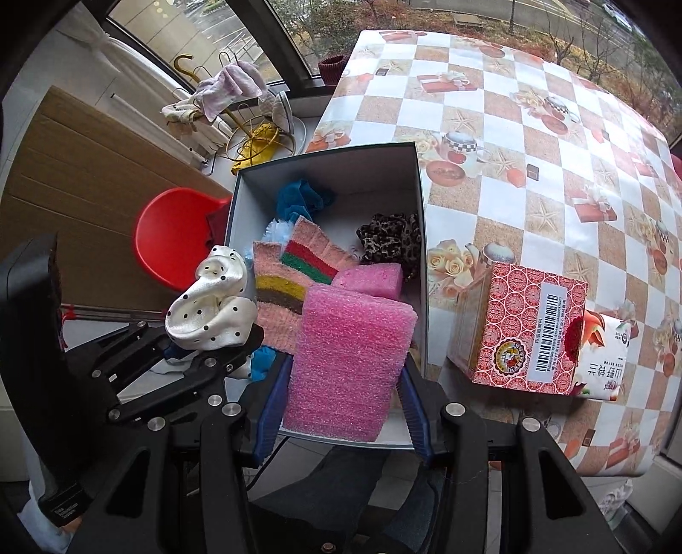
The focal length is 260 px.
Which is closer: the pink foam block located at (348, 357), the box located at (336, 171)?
Should be the pink foam block.

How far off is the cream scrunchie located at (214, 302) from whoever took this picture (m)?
Depth: 0.126 m.

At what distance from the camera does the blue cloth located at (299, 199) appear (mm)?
It's roughly 285 mm from the lens.

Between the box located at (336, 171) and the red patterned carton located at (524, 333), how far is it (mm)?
Looks like 251 mm.

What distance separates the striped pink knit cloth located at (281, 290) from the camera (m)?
That's 0.275 m.

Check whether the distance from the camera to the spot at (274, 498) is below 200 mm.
No.

